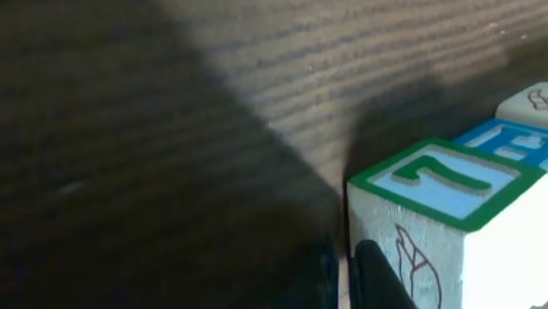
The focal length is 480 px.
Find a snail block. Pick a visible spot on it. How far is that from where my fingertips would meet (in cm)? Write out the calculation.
Where the fingertips would meet: at (337, 265), depth ≈ 9.5 cm
Snail block: at (448, 203), depth ≈ 9.0 cm
Forward = object depth - fingertip depth = 9.0 - 9.5 = -0.5 cm
Right of the fingertips ≈ 2.1 cm
Down from the fingertips ≈ -1.3 cm
Distance = √(forward² + right² + down²) = √((-0.5)² + 2.1² + (-1.3)²) = 2.5 cm
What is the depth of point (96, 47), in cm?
6.1
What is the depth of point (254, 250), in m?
0.085
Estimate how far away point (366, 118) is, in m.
0.100
